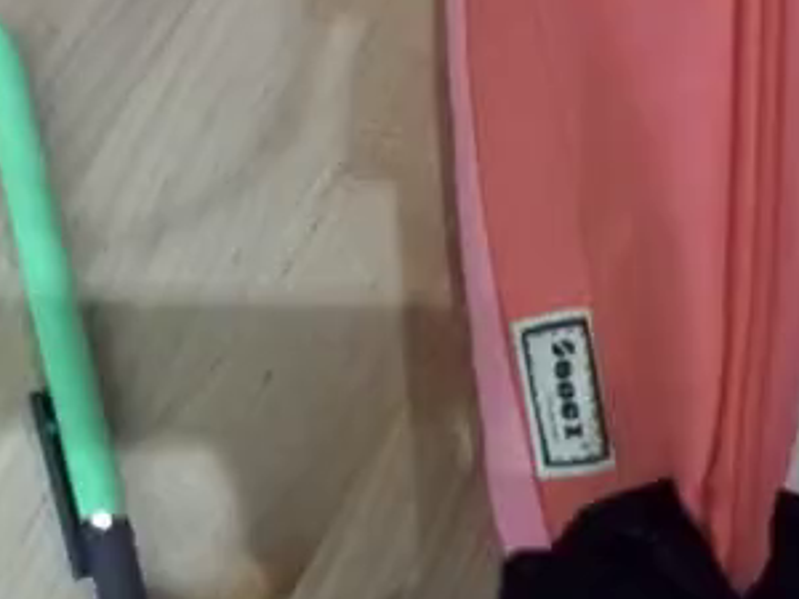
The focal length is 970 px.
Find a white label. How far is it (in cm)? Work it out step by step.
Position in the image: (563, 392)
Edge pixels: (550, 316), (575, 474)
Size in pixels = √((575 - 550)² + (474 - 316)²) = 160 px
Physical size ≈ 3.6 cm
Distance from the camera = focal length · physical size / size in pixels = 970 · 3.6 / 160 = 21.8 cm
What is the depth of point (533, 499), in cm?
23.2
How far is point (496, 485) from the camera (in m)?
0.239
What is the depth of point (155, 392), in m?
0.229
